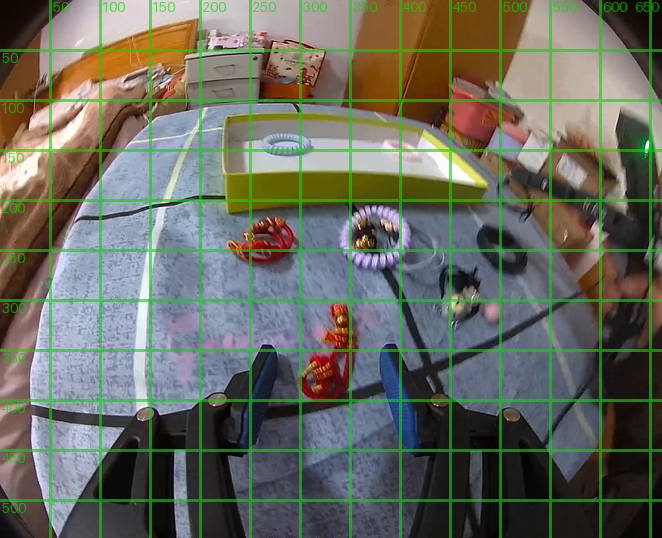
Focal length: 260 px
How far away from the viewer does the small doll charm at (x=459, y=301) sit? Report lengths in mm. 151
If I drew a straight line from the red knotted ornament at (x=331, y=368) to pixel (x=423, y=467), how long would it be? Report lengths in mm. 72
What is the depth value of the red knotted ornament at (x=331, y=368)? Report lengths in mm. 117
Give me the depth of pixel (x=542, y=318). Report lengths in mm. 176
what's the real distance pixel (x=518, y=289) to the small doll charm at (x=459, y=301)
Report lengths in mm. 103
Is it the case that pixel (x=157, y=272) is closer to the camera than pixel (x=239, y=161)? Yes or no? yes
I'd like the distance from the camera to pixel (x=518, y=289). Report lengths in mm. 192
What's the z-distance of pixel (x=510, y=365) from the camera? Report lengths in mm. 141
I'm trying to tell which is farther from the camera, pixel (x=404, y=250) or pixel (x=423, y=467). pixel (x=404, y=250)
